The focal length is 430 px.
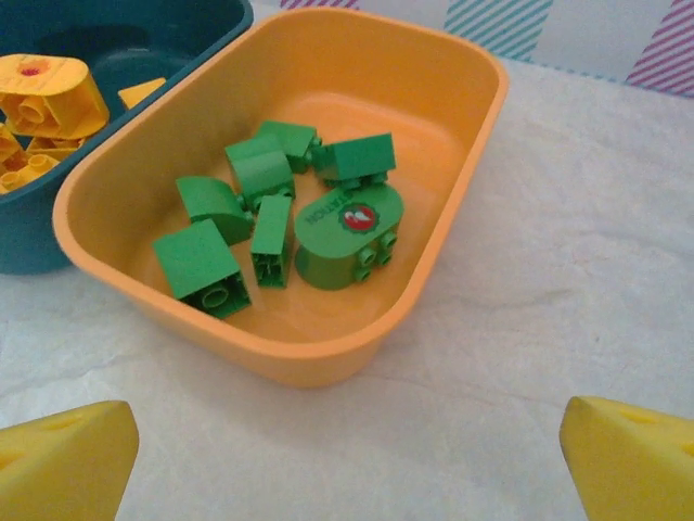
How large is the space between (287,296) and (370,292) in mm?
44

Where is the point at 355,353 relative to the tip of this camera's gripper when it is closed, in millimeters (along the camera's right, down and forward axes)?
(3, -3, 59)

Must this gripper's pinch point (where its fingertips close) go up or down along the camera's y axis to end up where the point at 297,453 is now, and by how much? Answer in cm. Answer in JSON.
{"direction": "down", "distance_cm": 4.8}

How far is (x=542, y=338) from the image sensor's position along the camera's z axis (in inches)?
8.76

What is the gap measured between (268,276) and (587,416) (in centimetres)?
17.0

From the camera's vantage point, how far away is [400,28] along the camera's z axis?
0.279 m

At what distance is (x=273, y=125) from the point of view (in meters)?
0.287

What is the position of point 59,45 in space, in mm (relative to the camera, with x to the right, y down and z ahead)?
(-209, -160, 312)

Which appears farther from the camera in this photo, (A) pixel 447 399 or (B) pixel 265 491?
(A) pixel 447 399

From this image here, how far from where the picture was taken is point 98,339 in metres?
0.213

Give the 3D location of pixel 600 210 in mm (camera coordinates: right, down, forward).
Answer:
(171, -34, 280)

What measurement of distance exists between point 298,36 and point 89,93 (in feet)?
0.459

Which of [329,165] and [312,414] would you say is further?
[329,165]

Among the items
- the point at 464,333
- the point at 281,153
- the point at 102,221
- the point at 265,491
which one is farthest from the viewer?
the point at 281,153

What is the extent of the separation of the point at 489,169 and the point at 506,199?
0.029 m

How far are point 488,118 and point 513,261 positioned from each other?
3.30 inches

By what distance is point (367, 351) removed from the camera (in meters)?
0.165

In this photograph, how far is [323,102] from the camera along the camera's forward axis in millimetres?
326

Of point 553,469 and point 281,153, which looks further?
point 281,153

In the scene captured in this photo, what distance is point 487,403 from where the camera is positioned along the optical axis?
0.661 feet

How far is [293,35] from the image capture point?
29.3 cm

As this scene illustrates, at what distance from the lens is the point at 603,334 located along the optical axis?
22.5cm

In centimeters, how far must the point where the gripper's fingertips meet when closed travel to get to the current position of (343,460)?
10.5

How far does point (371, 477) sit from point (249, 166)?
17.4 cm

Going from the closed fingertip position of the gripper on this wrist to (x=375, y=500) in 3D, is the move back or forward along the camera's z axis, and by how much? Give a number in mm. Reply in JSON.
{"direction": "forward", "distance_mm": 83}

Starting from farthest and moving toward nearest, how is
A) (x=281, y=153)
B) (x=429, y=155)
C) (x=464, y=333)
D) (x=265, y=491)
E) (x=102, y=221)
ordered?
(x=429, y=155) > (x=281, y=153) > (x=464, y=333) > (x=102, y=221) > (x=265, y=491)

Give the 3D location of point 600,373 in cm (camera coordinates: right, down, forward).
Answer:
(13.0, 5.6, 21.2)
